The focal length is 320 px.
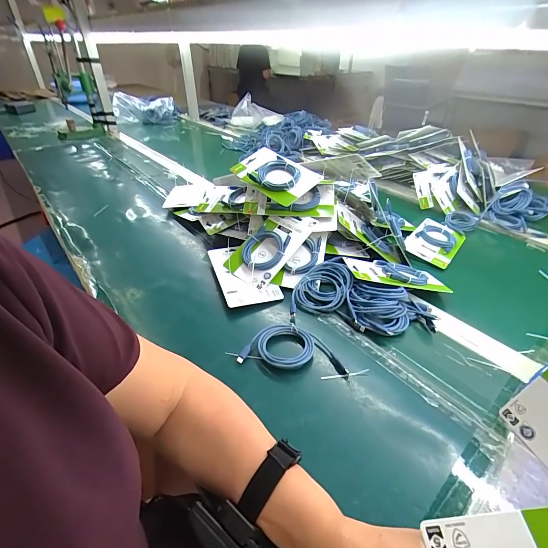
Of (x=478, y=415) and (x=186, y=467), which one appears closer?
(x=186, y=467)

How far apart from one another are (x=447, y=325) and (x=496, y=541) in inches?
12.82

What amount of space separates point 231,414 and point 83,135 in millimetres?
1678

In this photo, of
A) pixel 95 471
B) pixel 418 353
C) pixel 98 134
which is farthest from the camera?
pixel 98 134

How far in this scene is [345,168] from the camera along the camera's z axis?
2.148 feet

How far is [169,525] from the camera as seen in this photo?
30.7 cm

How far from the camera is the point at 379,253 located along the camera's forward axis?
2.155 feet

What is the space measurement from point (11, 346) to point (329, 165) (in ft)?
1.981

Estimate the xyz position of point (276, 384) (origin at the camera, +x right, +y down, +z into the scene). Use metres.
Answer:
(0.003, 0.148, 0.434)

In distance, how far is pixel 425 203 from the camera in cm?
89.7

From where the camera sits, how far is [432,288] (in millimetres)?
577

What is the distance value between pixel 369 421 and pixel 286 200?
382 millimetres

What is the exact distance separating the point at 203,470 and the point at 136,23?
130.9 centimetres

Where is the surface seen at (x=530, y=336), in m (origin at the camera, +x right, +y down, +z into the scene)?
(0.408, 0.099, 0.516)

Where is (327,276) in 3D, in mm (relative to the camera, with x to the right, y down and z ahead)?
(95, 5, 580)

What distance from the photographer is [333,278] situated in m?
0.580

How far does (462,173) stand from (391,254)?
41.5cm

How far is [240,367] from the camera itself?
0.455 meters

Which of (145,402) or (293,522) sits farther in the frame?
(145,402)

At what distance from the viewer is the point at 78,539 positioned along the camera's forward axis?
0.173m

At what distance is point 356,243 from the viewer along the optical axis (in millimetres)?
661

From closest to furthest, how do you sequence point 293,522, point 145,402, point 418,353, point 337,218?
point 293,522
point 145,402
point 418,353
point 337,218

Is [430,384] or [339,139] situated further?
[339,139]
